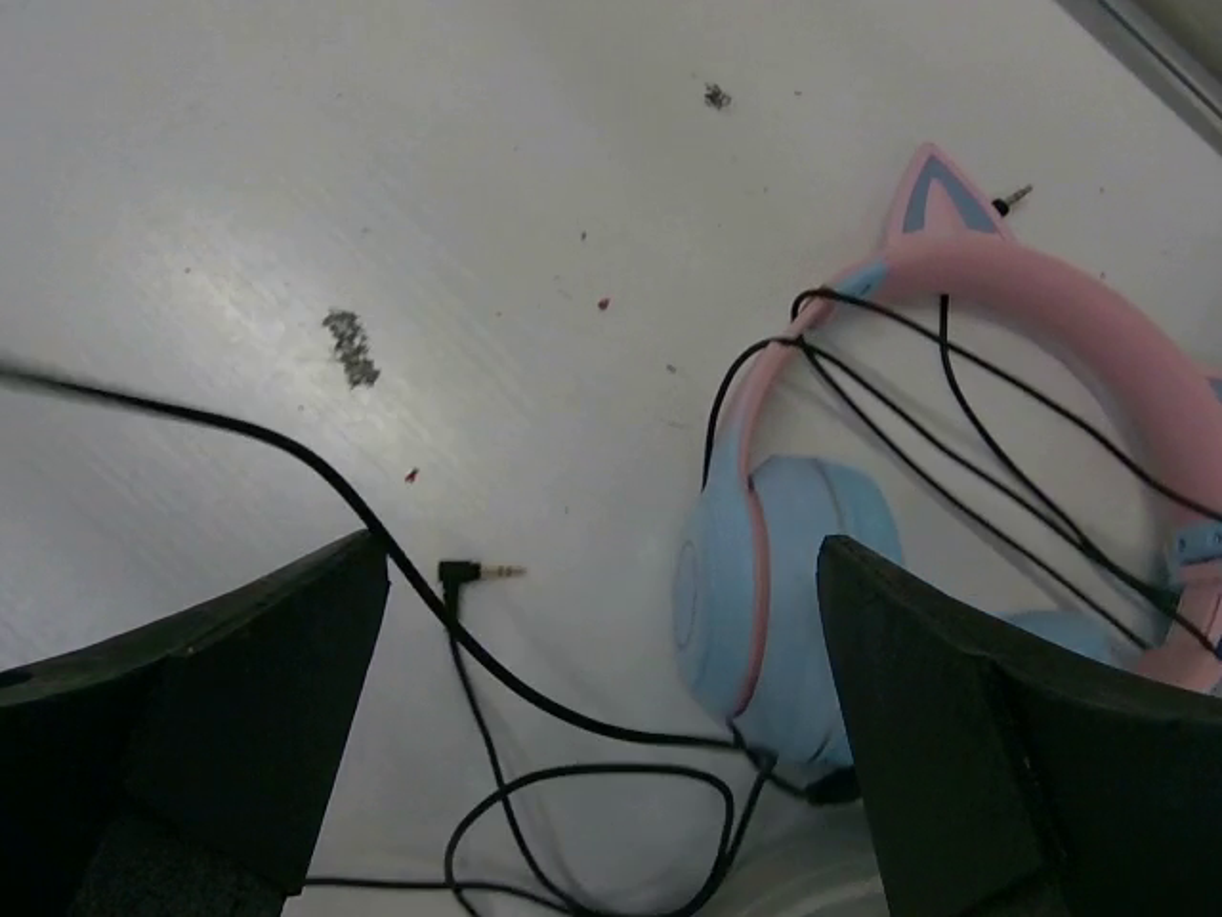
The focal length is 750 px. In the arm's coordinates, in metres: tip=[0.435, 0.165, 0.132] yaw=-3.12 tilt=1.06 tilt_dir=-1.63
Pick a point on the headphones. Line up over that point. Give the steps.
Headphones: pixel (749, 629)
Spot straight below the gripper: (565, 568)
Error right in the picture ≈ 0.044 m
Error up in the picture ≈ -0.017 m
Picture right, in the arm's axes = (cos(yaw), sin(yaw)) = (cos(-3.12), sin(-3.12)) = (-1.000, -0.022)
Picture up, in the arm's axes = (-sin(yaw), cos(yaw)) = (0.022, -1.000)
Move = error right × picture right + error up × picture up = 0.044 × (-1.000, -0.022) + (-0.017) × (0.022, -1.000) = (-0.044, 0.016) m
New position = tip + move = (0.435, 0.165) + (-0.044, 0.016) = (0.391, 0.181) m
Length of the move = √((-0.044)² + 0.016²) = 0.047 m
Lined up before the move (within 0.02 m)? 0.047 ≥ 0.02, so no
